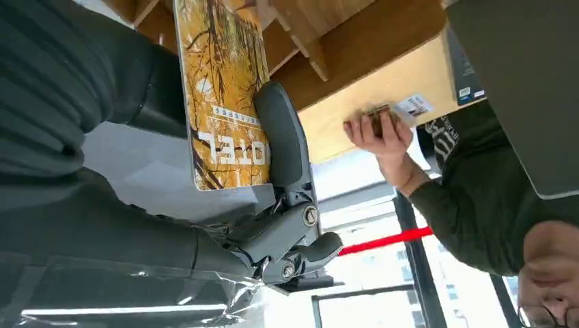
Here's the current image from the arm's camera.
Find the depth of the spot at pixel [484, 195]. 664 mm
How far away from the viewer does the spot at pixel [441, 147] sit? 819 mm
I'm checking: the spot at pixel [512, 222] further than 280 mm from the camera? Yes
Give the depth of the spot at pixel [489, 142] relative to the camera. 696 mm
